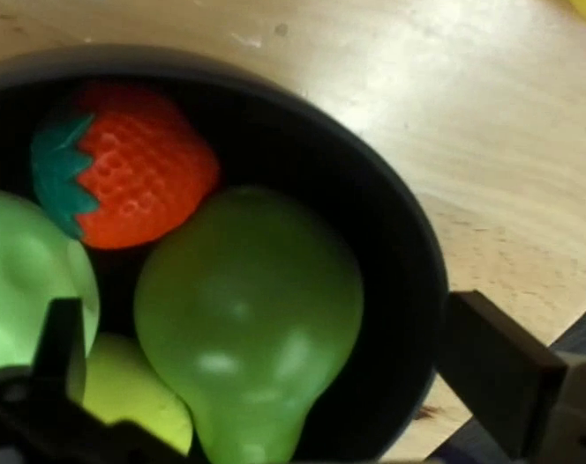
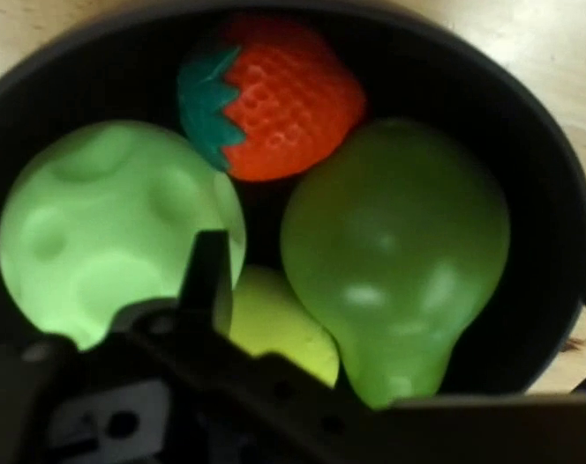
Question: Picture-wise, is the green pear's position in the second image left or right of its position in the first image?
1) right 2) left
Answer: 1) right

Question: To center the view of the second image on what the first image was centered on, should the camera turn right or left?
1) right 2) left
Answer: 1) right

